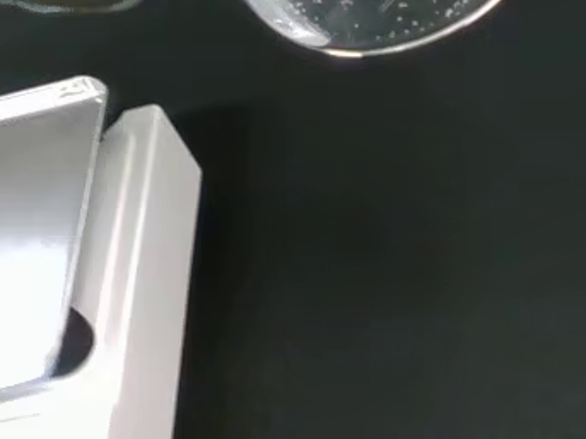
pixel (x=303, y=258) camera range: 47.1 centimetres
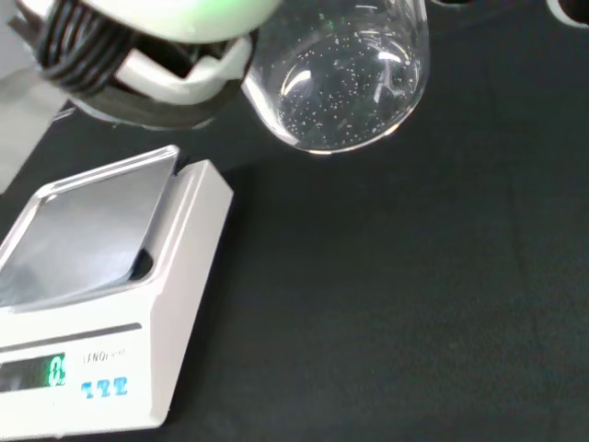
pixel (x=553, y=401) camera range: 31.6 centimetres
